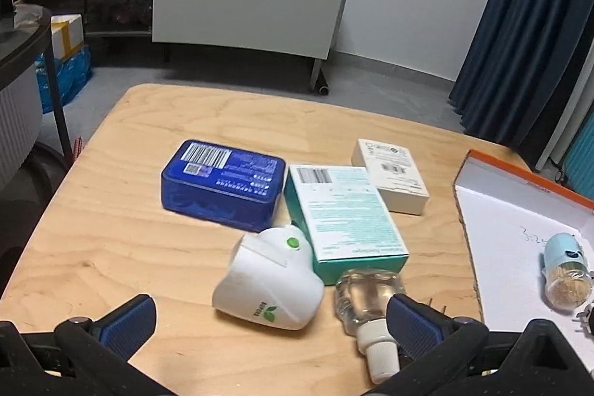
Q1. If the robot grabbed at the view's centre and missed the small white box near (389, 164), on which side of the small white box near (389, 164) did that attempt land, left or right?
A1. left

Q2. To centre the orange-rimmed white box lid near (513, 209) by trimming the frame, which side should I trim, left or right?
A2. left

